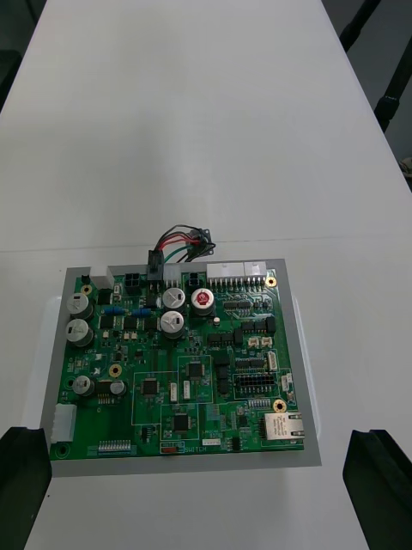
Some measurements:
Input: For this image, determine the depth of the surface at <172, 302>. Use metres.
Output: ~0.262 metres.
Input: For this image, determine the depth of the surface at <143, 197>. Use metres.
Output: ~0.531 metres.
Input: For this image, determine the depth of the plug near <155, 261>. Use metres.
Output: ~0.283 metres.
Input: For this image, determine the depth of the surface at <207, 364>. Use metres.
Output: ~0.254 metres.
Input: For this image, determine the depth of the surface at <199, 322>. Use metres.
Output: ~0.270 metres.
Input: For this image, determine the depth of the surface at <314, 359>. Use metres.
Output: ~0.392 metres.
